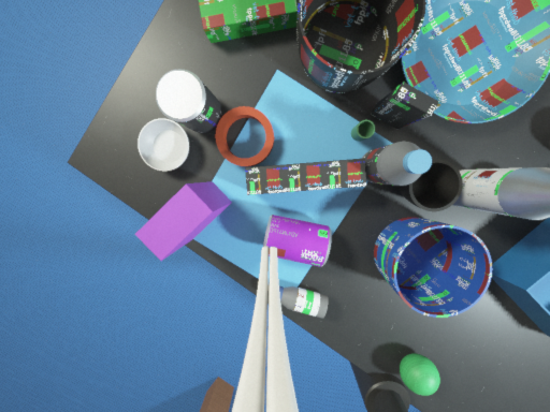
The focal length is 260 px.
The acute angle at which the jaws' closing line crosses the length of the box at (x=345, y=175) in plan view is 6 degrees.
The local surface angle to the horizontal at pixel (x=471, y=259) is 88 degrees.
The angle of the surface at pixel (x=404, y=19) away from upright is 3 degrees.
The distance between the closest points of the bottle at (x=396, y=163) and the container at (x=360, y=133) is 1 in.
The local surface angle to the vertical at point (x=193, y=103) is 89 degrees.
